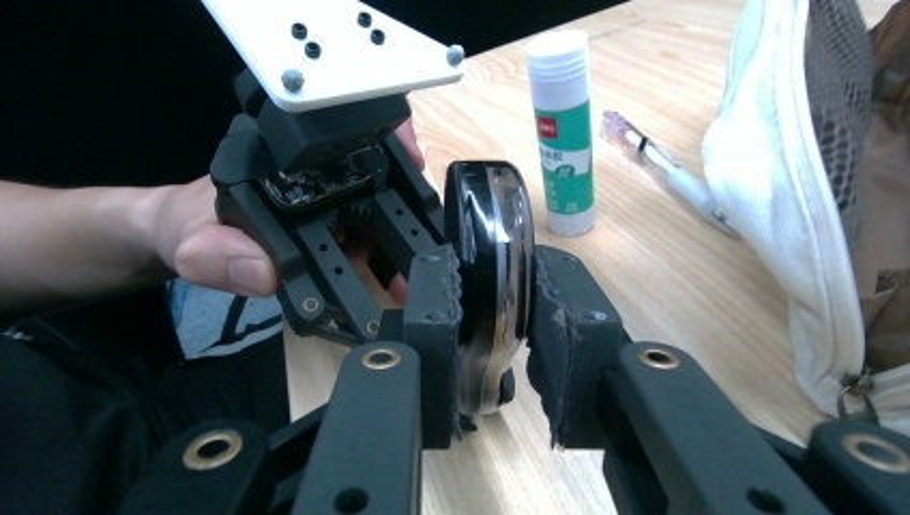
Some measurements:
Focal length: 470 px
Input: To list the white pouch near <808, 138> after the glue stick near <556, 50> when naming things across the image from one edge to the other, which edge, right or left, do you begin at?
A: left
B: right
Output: A
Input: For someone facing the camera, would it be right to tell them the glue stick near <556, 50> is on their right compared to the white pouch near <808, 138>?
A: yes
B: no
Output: A
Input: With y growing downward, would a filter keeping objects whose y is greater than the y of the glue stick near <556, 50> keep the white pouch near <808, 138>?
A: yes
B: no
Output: A
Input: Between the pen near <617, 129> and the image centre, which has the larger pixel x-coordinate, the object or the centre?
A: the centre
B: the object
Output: B
